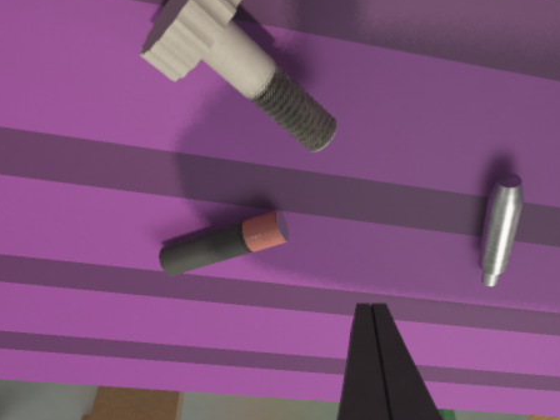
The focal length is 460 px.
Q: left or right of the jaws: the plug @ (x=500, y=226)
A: Right.
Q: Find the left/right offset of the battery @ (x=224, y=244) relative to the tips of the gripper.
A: Left by 3.8 centimeters.
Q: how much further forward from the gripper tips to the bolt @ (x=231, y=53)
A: 3.4 centimeters.
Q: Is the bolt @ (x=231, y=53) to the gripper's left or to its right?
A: Left.
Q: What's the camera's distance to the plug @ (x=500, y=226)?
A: 14.2 centimeters.
